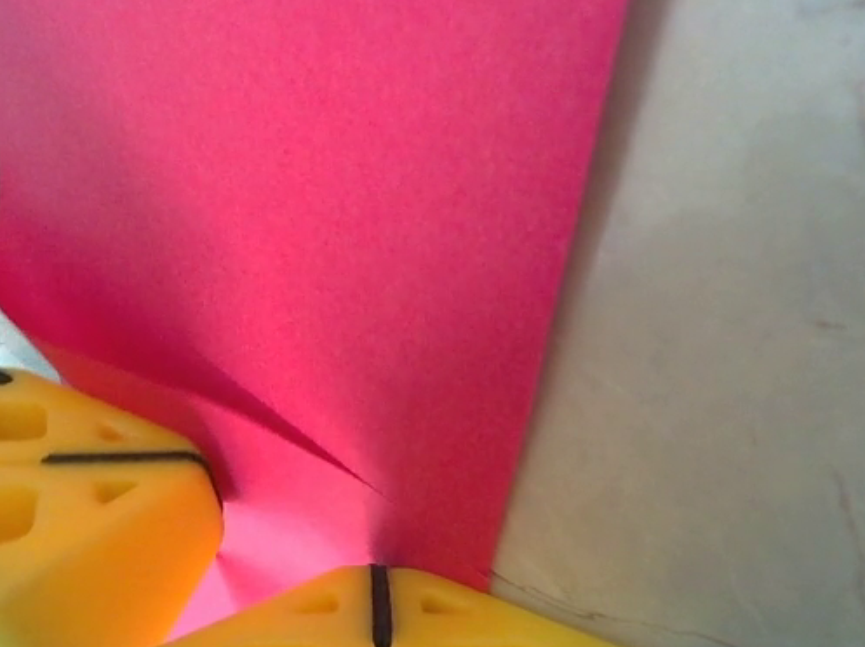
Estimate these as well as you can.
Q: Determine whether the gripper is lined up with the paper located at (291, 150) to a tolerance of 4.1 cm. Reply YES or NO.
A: NO
